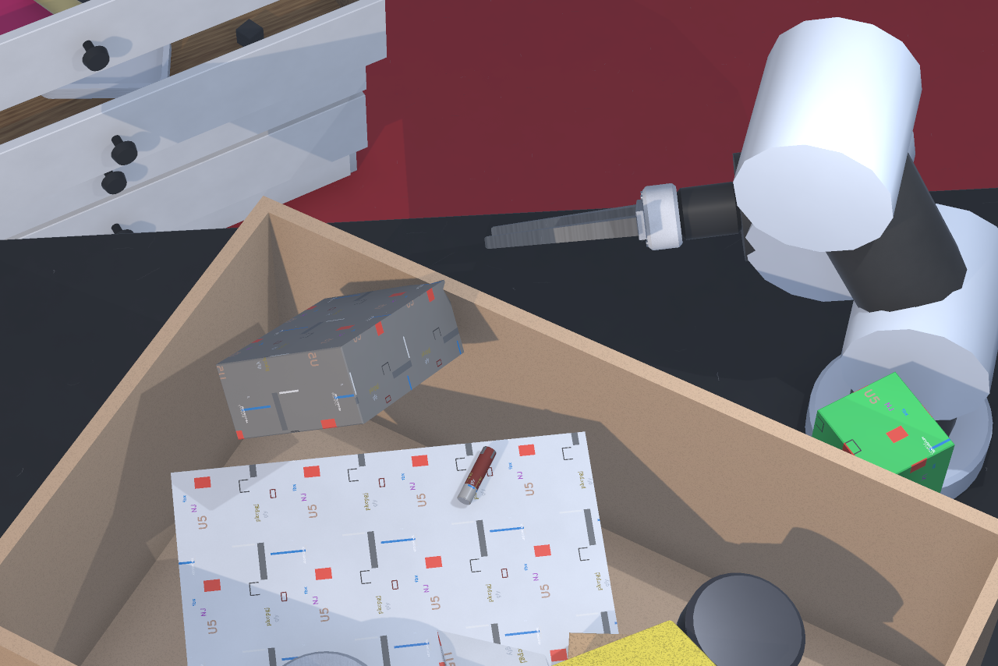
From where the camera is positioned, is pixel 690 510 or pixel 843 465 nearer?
pixel 843 465

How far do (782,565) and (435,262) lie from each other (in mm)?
423

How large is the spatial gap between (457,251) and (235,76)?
0.596 m

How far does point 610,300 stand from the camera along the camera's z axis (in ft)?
6.649

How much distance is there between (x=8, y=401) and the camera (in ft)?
6.429

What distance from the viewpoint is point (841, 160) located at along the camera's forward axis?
5.308ft

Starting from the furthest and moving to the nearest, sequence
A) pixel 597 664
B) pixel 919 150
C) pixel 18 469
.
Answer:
pixel 919 150 > pixel 18 469 > pixel 597 664

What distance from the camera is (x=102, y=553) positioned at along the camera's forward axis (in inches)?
69.69

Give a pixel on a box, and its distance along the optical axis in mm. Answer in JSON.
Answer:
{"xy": [340, 360], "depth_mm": 1635}

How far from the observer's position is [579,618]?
1.705 m

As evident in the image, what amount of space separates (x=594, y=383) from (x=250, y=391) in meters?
0.249

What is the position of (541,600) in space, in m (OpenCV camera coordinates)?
(0.030, 0.186, 1.709)

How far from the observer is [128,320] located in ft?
6.588

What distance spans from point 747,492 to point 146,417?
0.432 meters

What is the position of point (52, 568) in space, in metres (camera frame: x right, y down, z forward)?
(-0.309, 0.163, 1.700)

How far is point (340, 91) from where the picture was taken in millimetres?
2760

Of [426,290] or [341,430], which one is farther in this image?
[341,430]

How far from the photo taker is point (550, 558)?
5.653ft
